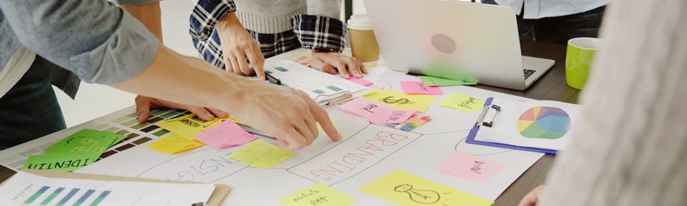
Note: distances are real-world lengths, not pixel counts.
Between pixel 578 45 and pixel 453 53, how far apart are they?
0.28 meters

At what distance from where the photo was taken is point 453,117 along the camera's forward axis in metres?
1.06

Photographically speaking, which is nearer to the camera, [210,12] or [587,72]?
[587,72]

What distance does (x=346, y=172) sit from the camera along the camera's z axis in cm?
83

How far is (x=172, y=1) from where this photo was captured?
3754 millimetres

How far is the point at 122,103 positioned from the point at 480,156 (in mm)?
2560

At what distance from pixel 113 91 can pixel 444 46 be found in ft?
8.02

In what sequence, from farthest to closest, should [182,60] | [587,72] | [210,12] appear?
1. [210,12]
2. [587,72]
3. [182,60]

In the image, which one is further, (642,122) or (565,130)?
(565,130)

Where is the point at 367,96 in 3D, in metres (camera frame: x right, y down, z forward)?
(0.05, -0.01, 1.19)

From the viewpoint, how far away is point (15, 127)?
46.3 inches

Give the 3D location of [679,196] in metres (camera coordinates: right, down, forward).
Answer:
(0.13, 0.04, 0.21)

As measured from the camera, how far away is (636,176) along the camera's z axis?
22 cm

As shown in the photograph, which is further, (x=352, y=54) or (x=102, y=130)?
(x=352, y=54)

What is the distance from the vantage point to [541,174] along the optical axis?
82 cm

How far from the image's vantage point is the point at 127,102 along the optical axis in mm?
2998

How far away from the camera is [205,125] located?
40.8 inches

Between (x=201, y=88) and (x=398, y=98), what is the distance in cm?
49

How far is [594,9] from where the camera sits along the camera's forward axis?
1646mm

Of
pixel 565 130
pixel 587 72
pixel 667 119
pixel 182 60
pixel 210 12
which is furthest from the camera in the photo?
pixel 210 12

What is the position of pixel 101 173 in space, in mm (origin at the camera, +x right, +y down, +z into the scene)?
(-382, 111, 845)

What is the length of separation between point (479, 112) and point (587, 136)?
88 centimetres

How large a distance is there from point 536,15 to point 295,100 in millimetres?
1029
